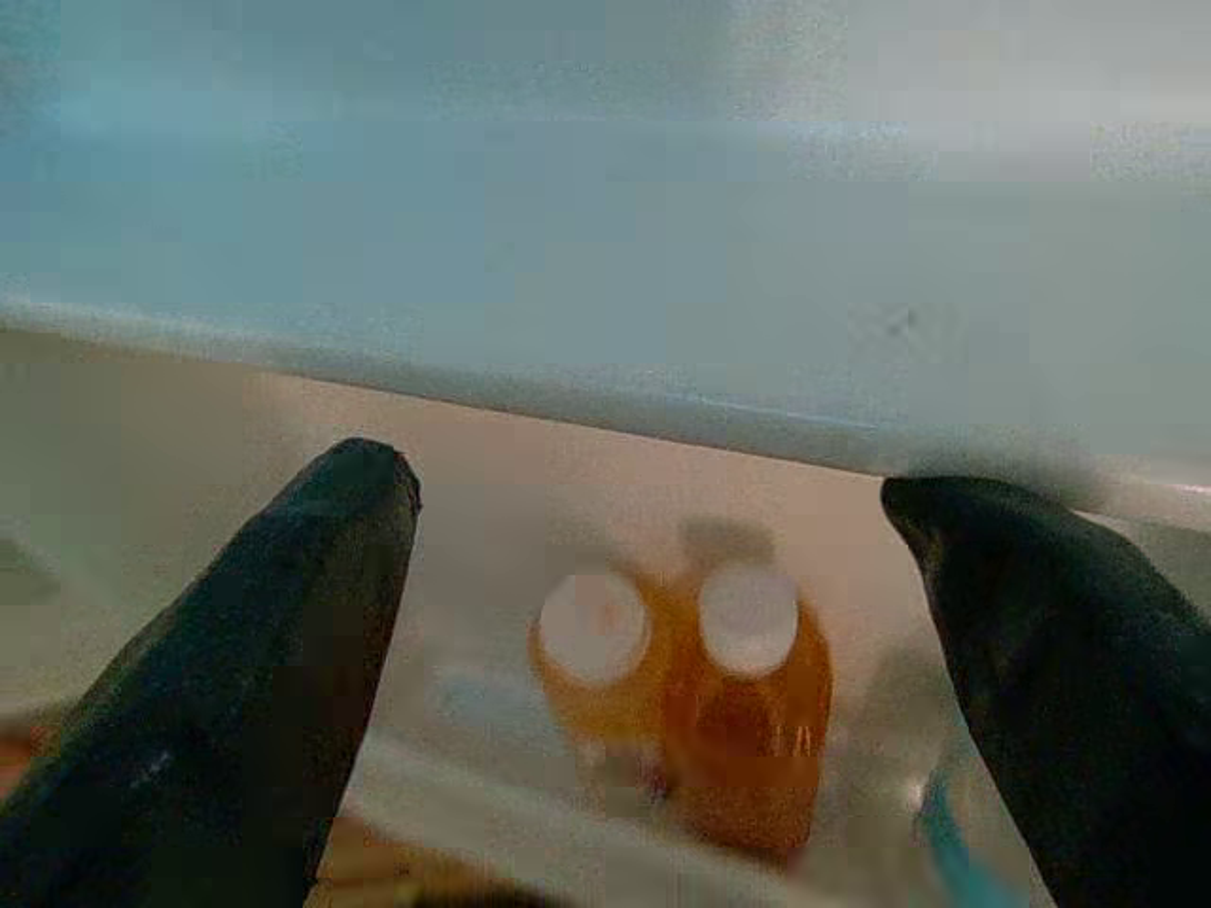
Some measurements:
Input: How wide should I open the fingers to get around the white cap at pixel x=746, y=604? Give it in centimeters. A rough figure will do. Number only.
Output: 3
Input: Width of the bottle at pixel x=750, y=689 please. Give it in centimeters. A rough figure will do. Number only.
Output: 5
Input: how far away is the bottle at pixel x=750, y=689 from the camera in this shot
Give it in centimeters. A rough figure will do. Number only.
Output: 22
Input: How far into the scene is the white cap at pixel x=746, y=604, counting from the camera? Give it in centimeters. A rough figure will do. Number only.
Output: 21
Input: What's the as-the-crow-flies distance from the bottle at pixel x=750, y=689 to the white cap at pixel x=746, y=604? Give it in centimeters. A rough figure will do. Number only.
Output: 3
